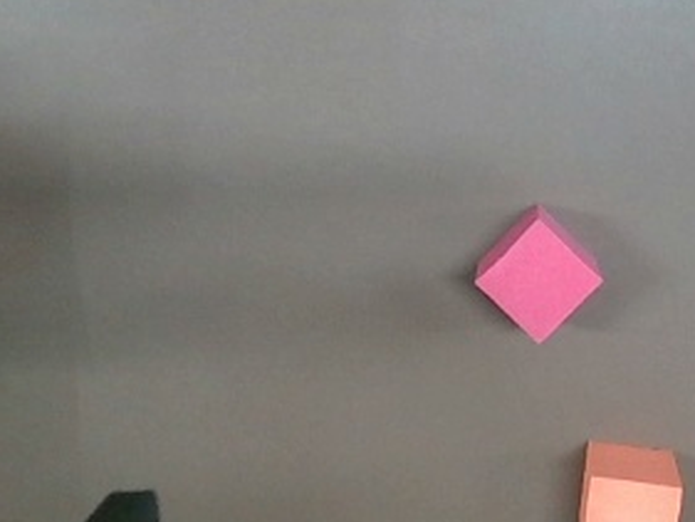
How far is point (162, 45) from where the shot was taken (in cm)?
68.7

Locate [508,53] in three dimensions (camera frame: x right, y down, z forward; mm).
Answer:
(109, -142, 640)

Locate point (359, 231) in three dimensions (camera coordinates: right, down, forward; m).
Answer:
(0.010, -0.022, 0.690)

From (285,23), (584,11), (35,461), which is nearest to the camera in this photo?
(584,11)

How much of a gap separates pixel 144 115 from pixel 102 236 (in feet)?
0.31

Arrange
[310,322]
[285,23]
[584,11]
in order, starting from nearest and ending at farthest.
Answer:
[584,11], [285,23], [310,322]

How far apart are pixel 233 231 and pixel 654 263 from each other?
0.30 m

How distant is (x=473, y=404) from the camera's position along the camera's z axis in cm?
70.3

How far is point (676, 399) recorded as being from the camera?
673mm

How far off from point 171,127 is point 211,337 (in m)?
0.15

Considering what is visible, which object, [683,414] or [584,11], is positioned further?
[683,414]

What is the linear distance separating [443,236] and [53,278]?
0.29 m

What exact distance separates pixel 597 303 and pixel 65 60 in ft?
1.35

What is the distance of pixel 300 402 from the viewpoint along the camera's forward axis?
0.73m

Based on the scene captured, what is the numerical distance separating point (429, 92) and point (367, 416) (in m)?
0.24

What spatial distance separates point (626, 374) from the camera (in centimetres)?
67.6

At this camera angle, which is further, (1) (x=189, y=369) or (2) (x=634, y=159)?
(1) (x=189, y=369)

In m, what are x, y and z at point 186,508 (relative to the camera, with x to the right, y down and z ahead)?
(-0.116, 0.182, 0.767)

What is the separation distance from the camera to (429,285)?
68.9cm

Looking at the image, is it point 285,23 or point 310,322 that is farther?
point 310,322

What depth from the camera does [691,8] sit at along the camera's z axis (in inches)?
23.91

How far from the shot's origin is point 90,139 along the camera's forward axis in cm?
71.4

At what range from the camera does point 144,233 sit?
28.44 inches
